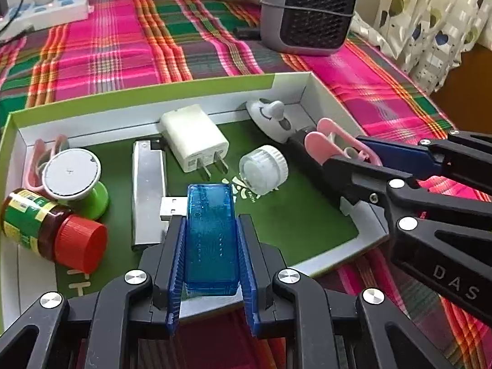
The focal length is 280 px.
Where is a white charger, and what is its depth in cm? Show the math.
Location: (197, 144)
Opposite edges: (173, 154), (219, 130)
Span in the image = √((219 - 173)² + (154 - 130)²) = 52 px
Actual span ≈ 3.4 cm
Distance = focal length × actual span / span in the image = 280 × 3.4 / 52 = 18.3 cm
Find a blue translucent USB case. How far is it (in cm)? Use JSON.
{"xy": [212, 258], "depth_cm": 10.7}
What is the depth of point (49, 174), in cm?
13.2
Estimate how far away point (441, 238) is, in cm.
6.7
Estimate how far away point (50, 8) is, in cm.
30.9
